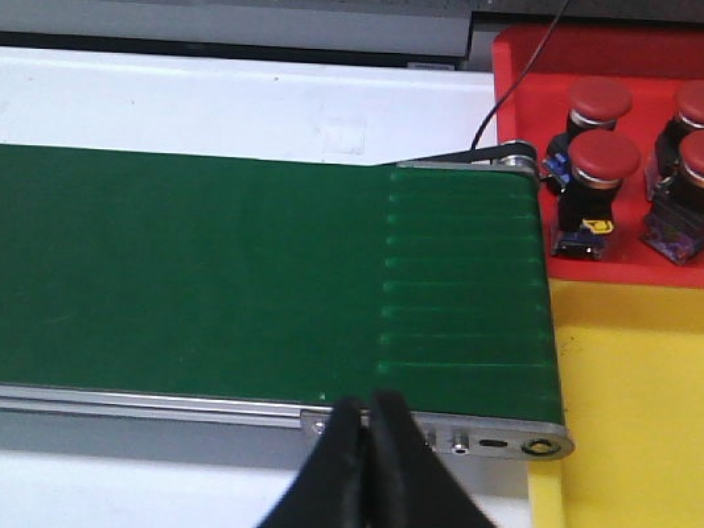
Operator: What's the range from the camera to the spot at (x=114, y=359)? Report lengths in inches. Return JSON.
Robot: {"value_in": 11.3}
Operator: Of the spot at (x=57, y=40) and the spot at (x=374, y=460), which sits deeper in the scene? Return JSON.
Robot: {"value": "spot at (x=57, y=40)"}
Operator: Depth of the spot at (x=160, y=486) from the viewer? Report lengths in inches. Return JSON.
Robot: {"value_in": 12.7}
Operator: Does the spot at (x=564, y=314) sit beyond the 6 in mark from the camera? Return JSON.
Robot: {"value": true}
